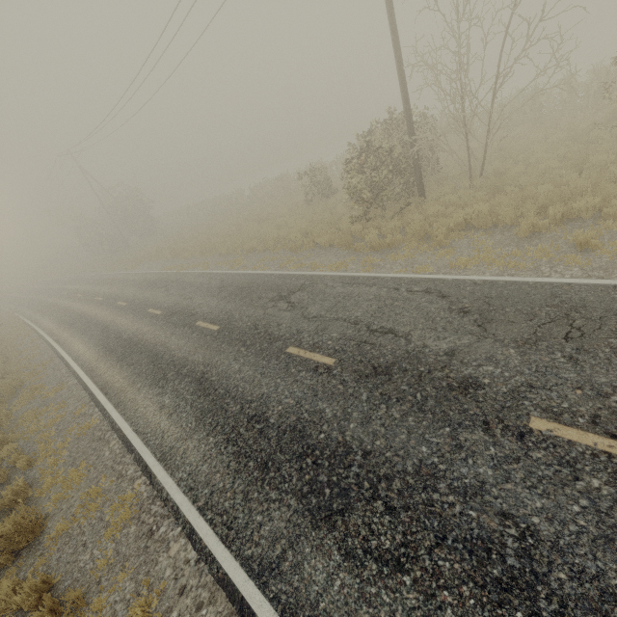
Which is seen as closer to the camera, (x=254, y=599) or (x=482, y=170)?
(x=254, y=599)

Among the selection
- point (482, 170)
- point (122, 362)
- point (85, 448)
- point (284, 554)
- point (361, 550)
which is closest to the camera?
point (361, 550)

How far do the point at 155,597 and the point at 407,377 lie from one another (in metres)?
4.96

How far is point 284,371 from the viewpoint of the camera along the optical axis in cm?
698

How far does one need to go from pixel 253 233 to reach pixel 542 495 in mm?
18838

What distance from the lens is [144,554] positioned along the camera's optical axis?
4984mm

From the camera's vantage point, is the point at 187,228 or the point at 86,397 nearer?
the point at 86,397

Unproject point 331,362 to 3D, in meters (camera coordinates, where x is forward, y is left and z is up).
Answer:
(6.61, -0.49, -1.17)

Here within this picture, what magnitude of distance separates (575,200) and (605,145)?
3.39m

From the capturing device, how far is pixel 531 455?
381cm

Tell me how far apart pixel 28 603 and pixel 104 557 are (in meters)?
1.04

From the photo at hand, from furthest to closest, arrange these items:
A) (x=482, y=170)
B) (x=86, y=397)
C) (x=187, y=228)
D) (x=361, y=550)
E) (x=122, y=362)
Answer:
(x=187, y=228) > (x=482, y=170) > (x=122, y=362) > (x=86, y=397) > (x=361, y=550)

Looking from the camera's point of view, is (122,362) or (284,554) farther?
(122,362)

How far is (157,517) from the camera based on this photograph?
5.43 meters

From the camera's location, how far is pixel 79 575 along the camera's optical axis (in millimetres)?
5125

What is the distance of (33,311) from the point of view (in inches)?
1073

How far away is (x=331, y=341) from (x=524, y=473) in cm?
427

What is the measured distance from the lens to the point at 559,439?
3.84 meters

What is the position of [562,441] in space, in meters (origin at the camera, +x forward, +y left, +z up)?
(3.81, -3.13, -1.64)

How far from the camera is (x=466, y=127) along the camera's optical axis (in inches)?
456

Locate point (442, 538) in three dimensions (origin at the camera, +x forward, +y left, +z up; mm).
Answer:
(3508, -1518, -2614)
